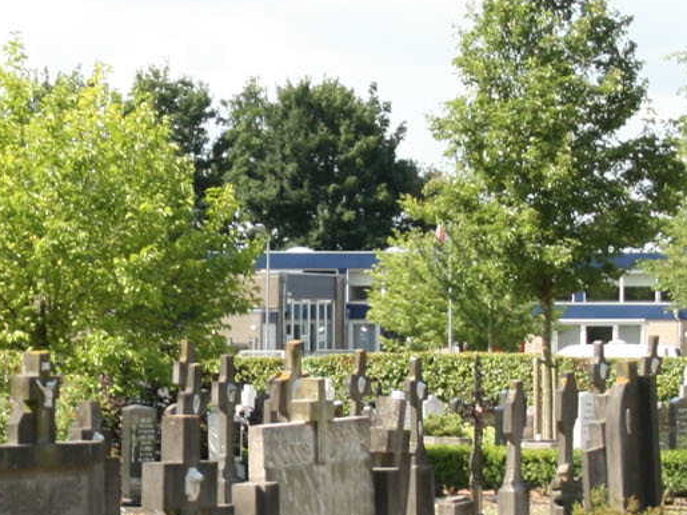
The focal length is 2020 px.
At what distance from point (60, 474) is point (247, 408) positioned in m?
17.5

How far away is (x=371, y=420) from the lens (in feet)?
79.1

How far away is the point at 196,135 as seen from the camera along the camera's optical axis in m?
79.7

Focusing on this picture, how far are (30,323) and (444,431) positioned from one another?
8.15m

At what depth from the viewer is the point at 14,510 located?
47.1ft

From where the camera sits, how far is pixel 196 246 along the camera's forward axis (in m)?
38.6

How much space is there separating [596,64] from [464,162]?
3088 mm

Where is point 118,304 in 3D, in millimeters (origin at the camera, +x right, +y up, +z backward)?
(-4233, -882, -37848)

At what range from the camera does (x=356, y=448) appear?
15.9 meters

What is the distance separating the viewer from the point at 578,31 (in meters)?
39.1

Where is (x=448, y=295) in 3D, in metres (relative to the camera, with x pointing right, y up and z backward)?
(2.18, -0.81, -42.89)

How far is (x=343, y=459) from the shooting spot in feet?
51.9

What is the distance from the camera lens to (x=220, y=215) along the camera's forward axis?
40031 millimetres

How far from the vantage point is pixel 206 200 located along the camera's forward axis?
4121cm

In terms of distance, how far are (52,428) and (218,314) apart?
22.1m

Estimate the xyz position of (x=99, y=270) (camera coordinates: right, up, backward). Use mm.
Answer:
(-4573, -229, -37760)

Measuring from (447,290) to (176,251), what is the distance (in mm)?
6802

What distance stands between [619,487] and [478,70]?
1723 centimetres
